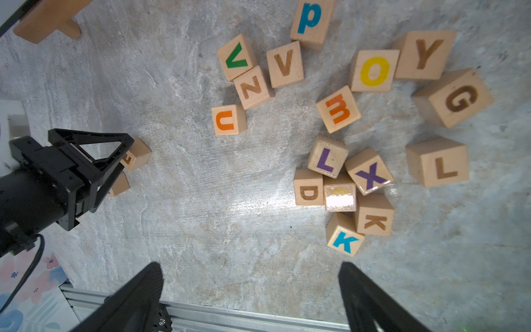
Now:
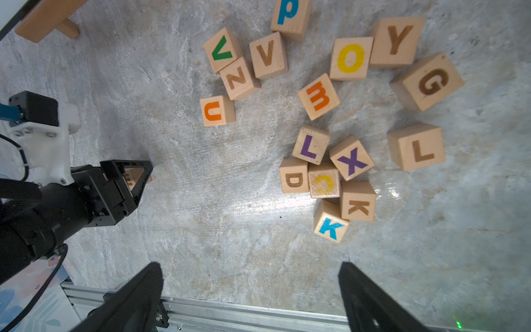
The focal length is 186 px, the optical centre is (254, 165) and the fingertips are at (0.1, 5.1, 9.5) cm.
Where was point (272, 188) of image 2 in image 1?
[283, 198]
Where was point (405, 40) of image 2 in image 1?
[434, 54]
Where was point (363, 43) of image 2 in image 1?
[389, 56]
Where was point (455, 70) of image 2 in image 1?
[485, 87]
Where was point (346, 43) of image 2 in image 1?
[370, 56]
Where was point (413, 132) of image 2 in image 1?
[437, 149]
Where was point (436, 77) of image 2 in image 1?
[465, 94]
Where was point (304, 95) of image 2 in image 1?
[323, 108]
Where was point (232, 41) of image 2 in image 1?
[247, 49]
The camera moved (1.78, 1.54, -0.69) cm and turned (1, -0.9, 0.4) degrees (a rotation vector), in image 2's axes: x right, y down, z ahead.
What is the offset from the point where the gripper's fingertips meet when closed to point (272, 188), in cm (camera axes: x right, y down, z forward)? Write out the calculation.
In image 1: (283, 198)
Lens distortion: small
Corrected for the turn = (283, 198) rotated by (-1, 0.9, -0.4) degrees = (286, 201)
Parallax in x = 286 - 272 = 14 px
Pixels from centre = 286 - 254 = 32 px
Depth = (focal length * move right - pixels from centre * move ahead) / parallax = (186 * 1.78 - 32 * (-0.69)) / 14 = (331.08 - (-22.08)) / 14 = 353.16 / 14 = 25.2 cm
Right of the camera: about 2.4 cm
Down from the camera: about 2.8 cm
From the fingertips = (right, down, depth) - fingertips = (2.4, 2.8, 25.2) - (0.1, 5.1, 9.5) = (2.3, -2.3, 15.7) cm
Between the fingers? no
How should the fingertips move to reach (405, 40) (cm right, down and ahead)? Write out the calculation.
In image 1: (434, 54)
Lens distortion: small
Corrected for the turn = (434, 54) rotated by (-1, 0.9, -0.4) degrees = (437, 55)
Parallax in x = 437 - 405 = 32 px
Pixels from centre = 437 - 254 = 183 px
Depth = (focal length * move right - pixels from centre * move ahead) / parallax = (186 * 1.78 - 183 * (-0.69)) / 32 = (331.08 - (-126.27)) / 32 = 457.35 / 32 = 14.3 cm
Right of the camera: about 11.7 cm
Down from the camera: about -9.0 cm
From the fingertips = (right, down, depth) - fingertips = (11.7, -9.0, 14.3) - (0.1, 5.1, 9.5) = (11.6, -14.1, 4.8) cm
Between the fingers? no
